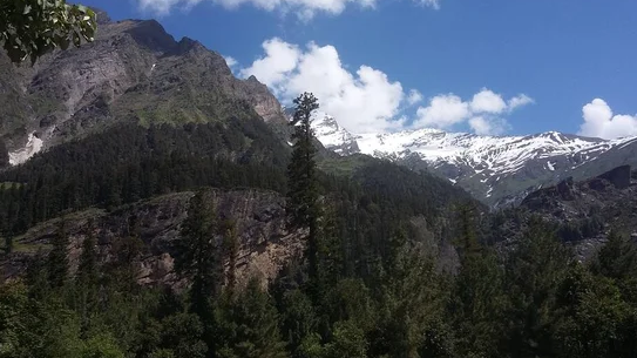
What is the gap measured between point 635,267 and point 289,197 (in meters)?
38.2

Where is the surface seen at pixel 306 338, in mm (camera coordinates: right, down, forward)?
(-1090, 14781, 51588)

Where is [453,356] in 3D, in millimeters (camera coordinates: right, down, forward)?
(8497, 11160, 35143)

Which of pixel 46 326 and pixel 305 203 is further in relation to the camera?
pixel 305 203

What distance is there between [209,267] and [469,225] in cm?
3100

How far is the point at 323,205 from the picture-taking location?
2072 inches

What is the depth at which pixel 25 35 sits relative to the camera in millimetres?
5212

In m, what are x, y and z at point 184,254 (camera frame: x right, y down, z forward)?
(-15.01, 8.42, 62.42)

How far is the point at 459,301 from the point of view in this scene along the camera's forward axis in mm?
47360

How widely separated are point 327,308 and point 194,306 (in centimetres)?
1435

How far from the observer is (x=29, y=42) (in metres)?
5.25

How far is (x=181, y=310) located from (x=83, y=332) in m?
10.5

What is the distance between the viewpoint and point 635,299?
41.8 metres

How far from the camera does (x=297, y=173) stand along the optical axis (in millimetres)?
53302

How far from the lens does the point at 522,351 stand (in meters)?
32.5

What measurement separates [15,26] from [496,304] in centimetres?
4262

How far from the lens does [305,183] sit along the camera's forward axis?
52.6 metres

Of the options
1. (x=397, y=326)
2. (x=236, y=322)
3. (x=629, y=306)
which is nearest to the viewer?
(x=397, y=326)

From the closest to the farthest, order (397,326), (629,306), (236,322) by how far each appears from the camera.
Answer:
(397,326) < (629,306) < (236,322)

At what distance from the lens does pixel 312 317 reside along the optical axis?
57.8 metres

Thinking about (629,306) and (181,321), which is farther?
(181,321)

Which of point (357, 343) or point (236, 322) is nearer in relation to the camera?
point (357, 343)

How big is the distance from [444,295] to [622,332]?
16143 millimetres
